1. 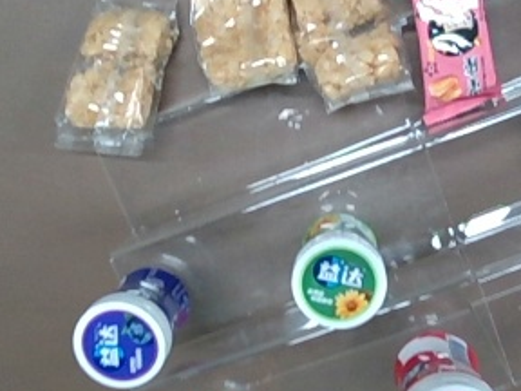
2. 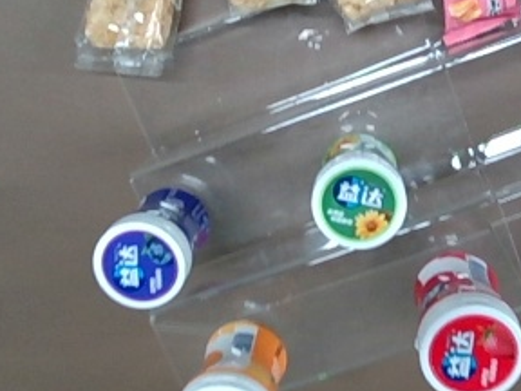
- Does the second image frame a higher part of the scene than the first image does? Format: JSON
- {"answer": "no"}
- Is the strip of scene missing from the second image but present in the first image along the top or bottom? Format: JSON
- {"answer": "top"}
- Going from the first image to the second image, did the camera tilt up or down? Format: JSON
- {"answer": "down"}
